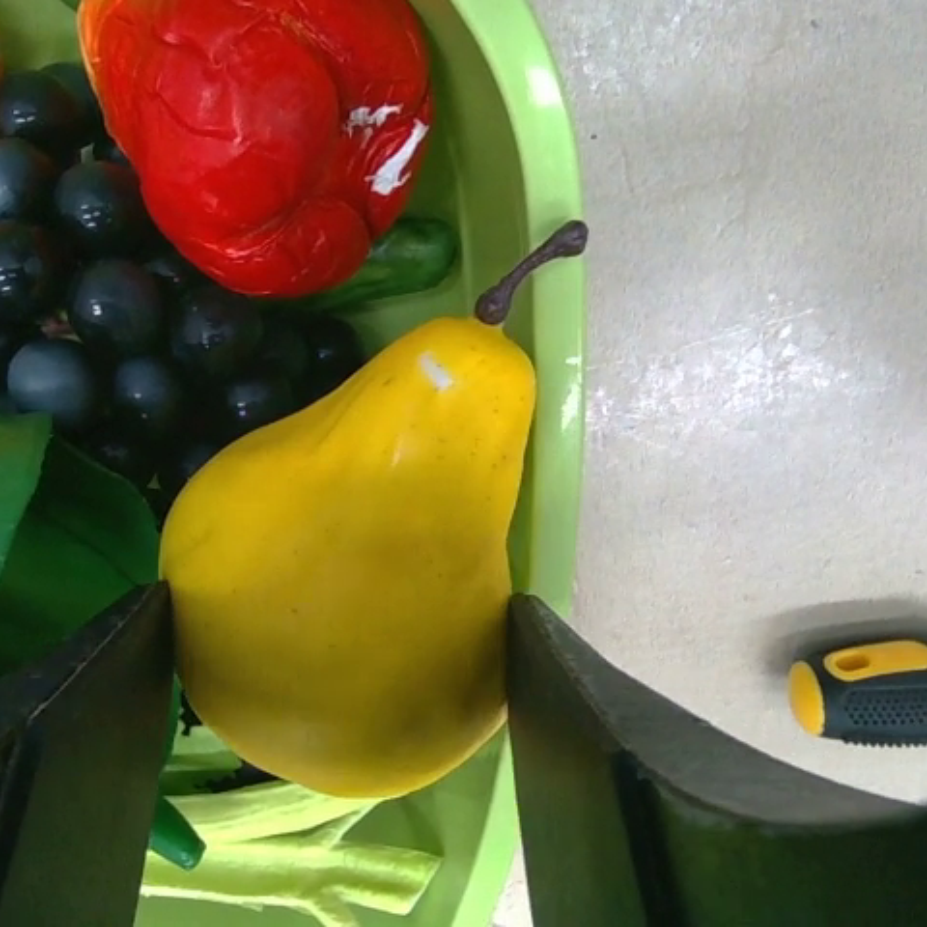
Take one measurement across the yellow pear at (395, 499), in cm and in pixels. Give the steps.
Actual size ≈ 5.5 cm
Opposite edges: (201, 467), (513, 519)
Size in pixels = sqrt((513 - 201)^2 + (519 - 467)^2) = 316 px
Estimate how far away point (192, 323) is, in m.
0.161
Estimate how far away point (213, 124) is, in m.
0.131
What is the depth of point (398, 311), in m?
0.205
